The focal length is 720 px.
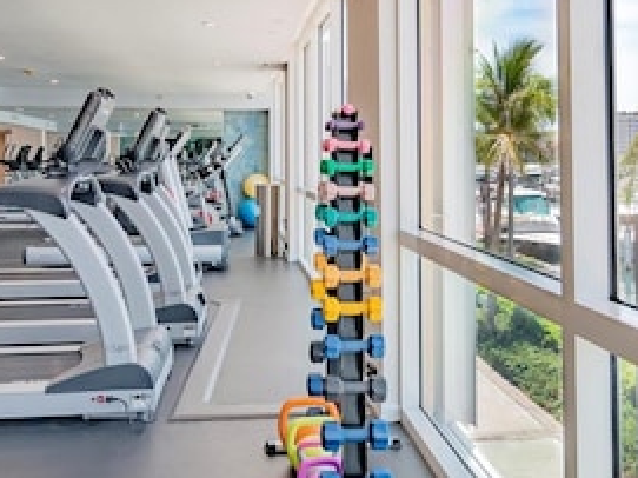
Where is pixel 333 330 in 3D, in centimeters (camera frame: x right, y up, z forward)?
(5, -33, 259)

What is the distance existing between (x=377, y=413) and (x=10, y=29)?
6004 mm

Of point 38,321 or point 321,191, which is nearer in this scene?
point 321,191

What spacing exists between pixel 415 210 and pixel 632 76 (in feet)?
6.27

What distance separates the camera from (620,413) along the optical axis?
173 cm

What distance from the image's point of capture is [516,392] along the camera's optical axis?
2.60m

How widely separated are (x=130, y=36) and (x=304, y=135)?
2.14m

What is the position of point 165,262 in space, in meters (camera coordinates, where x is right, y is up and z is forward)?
(-1.12, -0.18, 5.30)

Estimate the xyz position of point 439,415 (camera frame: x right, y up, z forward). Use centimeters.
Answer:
(58, -85, 343)

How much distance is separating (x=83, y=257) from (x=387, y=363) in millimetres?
1602

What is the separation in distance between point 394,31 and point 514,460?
208 cm

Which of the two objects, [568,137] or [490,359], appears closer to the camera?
[568,137]

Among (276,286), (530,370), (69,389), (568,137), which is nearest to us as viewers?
(568,137)

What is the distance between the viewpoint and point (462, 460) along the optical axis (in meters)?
2.93

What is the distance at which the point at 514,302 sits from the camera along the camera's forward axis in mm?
2206

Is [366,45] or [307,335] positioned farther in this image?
[307,335]

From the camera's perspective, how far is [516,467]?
2.60 metres

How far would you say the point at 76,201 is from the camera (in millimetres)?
4090

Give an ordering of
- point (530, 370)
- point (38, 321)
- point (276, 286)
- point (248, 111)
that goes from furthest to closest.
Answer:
point (248, 111) → point (276, 286) → point (38, 321) → point (530, 370)

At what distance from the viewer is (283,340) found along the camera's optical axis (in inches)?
204

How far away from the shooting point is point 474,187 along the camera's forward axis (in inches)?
122

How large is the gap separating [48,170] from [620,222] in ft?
10.5

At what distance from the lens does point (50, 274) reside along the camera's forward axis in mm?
7637
